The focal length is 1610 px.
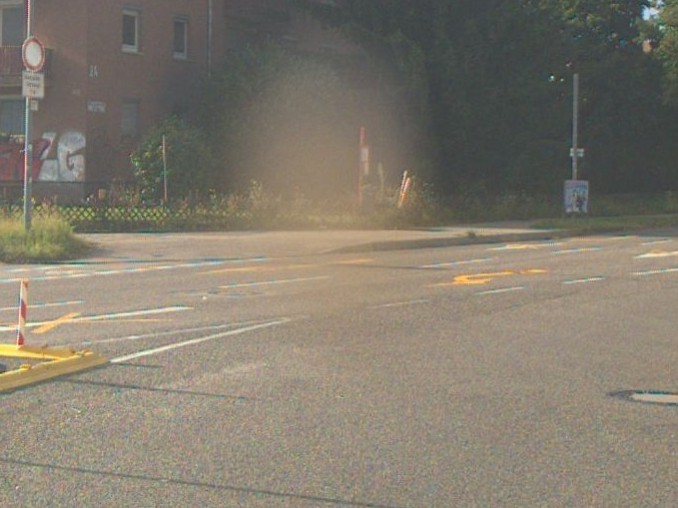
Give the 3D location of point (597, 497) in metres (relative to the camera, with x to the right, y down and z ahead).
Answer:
(1.21, 1.10, 7.90)

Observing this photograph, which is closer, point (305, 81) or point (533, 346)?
point (533, 346)

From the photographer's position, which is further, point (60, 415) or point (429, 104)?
point (429, 104)

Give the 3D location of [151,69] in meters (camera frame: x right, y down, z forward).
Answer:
(-5.99, -5.61, 51.04)

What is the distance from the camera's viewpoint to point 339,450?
29.7 feet

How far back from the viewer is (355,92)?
51.5 m

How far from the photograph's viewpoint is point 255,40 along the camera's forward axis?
192ft

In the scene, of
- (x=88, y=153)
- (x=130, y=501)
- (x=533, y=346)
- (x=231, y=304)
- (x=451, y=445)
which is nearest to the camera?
(x=130, y=501)

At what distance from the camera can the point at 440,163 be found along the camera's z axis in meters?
54.6

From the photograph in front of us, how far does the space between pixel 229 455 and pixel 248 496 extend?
0.98 meters

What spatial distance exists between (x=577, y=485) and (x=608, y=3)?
222 feet

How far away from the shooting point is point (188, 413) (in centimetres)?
1014

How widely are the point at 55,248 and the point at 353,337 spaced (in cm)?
1366

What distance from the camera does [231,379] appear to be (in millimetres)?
11912

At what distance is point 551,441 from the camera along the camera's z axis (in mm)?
9625

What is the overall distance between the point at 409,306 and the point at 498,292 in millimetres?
2662

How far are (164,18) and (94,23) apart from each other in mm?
4498

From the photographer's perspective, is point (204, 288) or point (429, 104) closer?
point (204, 288)

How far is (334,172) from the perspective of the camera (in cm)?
5011

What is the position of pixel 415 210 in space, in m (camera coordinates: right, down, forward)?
(2.02, -1.12, 43.25)

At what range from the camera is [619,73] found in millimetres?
73000

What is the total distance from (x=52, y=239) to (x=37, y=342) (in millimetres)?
14755

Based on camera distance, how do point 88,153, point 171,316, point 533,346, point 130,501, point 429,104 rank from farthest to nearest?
point 429,104 > point 88,153 > point 171,316 > point 533,346 > point 130,501
